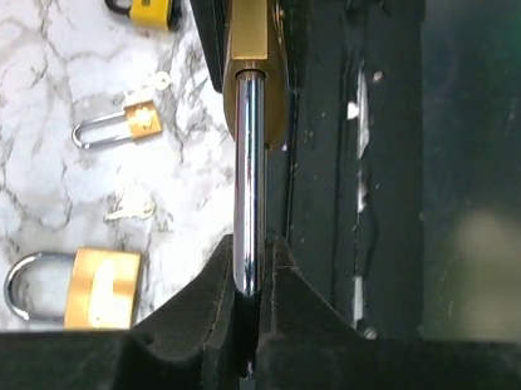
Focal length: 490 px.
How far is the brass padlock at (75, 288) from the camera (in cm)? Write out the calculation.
Actual size: about 10.2 cm
Endpoints: (4, 288), (137, 288)
Size in the image = 137 - 4 = 133 px
Distance from the camera = focal length * actual size / size in the image = 490 * 10.2 / 133 = 37.6 cm
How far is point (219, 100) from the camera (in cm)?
44.7
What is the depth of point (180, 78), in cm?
44.7
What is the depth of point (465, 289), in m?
0.443
